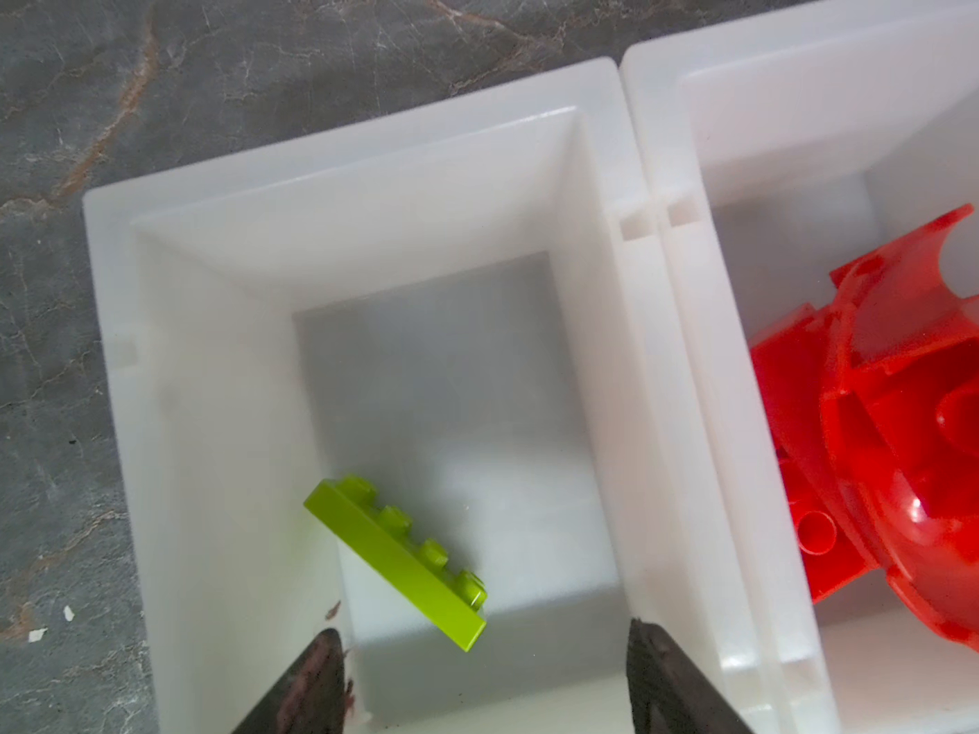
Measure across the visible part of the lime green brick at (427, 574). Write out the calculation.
True size ≈ 6.4 cm
Opposite edges: (322, 480), (484, 626)
Size in the image = √((484 - 322)² + (626 - 480)²) = 218 px
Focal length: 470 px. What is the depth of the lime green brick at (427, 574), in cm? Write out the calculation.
Depth = focal length · true size / size in the image = 470 · 6.4 / 218 = 13.8 cm
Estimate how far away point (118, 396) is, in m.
0.10
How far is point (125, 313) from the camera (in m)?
0.10
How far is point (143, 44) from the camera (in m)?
0.19
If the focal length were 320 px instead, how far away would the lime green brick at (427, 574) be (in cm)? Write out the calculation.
Depth = focal length · true size / size in the image = 320 · 6.4 / 218 = 9.4 cm
